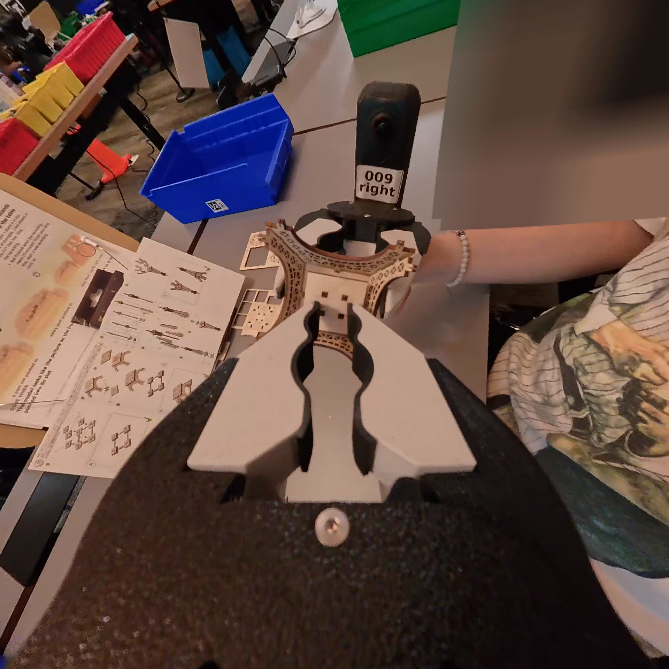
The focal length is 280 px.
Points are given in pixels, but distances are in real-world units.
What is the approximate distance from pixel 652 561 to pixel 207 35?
3.863 m

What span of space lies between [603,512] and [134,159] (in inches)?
157.98

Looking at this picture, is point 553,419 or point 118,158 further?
point 118,158

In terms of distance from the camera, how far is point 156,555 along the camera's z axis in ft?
0.153

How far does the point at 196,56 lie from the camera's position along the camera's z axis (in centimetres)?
258.0

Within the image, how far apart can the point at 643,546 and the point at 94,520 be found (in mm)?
330

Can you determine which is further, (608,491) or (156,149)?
(156,149)

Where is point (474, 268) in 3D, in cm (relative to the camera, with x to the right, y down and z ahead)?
(15.8, -7.5, 31.7)

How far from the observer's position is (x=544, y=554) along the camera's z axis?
0.164 feet

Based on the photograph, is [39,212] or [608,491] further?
[39,212]

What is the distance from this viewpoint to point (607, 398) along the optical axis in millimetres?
218

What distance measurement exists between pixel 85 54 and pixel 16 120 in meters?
0.556

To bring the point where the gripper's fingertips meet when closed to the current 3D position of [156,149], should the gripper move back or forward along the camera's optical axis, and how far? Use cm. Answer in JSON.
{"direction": "forward", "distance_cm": 266.9}

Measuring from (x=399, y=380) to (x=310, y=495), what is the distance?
1.012ft

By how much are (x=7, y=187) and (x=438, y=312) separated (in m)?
0.618

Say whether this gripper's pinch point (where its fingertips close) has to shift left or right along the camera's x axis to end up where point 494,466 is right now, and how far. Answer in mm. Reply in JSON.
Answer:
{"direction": "right", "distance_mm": 36}

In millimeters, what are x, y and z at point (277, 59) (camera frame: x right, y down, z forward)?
(-179, -860, 878)

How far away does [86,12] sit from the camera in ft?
11.521

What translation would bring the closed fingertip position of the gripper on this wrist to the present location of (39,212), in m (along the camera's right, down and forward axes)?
(-0.429, -0.164, 0.256)

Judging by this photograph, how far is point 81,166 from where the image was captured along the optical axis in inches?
130.39

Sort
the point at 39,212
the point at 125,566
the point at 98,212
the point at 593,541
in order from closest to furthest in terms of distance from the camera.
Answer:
the point at 125,566
the point at 593,541
the point at 39,212
the point at 98,212

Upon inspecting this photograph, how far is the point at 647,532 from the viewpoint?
0.644 feet

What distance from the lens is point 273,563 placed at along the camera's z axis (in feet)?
0.150

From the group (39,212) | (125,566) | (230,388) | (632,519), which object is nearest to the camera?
(125,566)

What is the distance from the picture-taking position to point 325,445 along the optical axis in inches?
13.91

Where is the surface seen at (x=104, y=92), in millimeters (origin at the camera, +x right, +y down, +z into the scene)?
(-1322, -1392, 1612)

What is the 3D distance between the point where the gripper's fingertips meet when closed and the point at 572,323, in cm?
27.1
